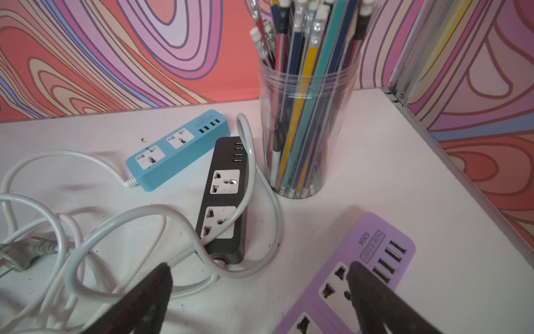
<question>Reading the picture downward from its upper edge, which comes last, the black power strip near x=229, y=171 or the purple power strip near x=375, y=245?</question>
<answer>the purple power strip</answer>
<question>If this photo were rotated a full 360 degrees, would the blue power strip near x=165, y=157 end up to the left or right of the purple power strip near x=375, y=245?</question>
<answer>left</answer>
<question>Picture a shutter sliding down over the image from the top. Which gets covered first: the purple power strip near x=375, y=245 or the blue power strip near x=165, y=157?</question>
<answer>the blue power strip</answer>
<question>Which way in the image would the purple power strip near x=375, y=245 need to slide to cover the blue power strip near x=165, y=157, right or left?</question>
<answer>left</answer>
